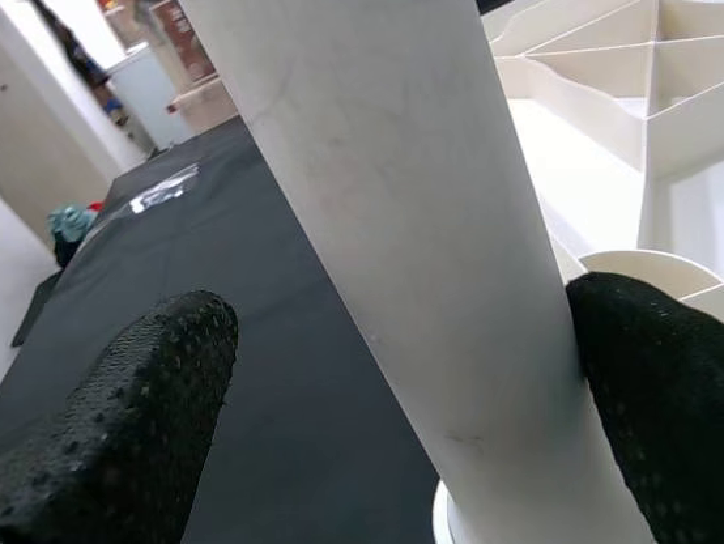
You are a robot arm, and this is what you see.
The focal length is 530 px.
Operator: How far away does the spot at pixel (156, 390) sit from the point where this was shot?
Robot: 69 millimetres
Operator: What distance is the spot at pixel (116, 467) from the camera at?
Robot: 60 millimetres
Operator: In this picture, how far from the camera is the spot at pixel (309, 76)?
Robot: 68 millimetres
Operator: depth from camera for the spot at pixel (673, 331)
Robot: 73 millimetres
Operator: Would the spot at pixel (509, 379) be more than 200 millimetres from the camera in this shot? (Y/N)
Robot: N
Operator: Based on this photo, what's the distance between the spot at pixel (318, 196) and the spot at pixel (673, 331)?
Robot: 53 millimetres
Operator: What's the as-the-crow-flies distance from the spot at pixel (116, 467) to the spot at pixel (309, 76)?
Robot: 52 millimetres
